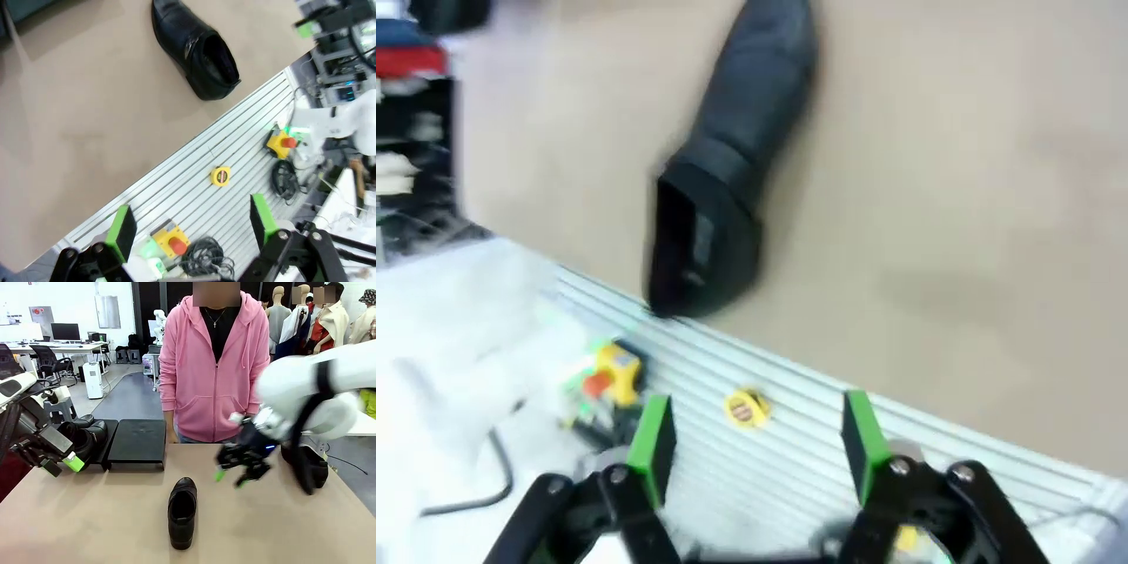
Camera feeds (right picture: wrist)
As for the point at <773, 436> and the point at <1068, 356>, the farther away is the point at <773, 436>.
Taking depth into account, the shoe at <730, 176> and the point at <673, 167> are 3.6 cm apart.
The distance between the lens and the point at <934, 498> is 9.1 cm.
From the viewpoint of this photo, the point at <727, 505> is 71.7 cm away.
